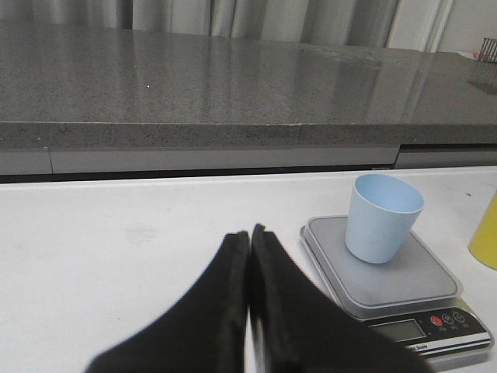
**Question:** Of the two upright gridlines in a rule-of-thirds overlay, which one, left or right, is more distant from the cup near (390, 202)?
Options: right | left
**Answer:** left

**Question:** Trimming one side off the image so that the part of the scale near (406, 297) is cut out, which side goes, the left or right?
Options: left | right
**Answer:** right

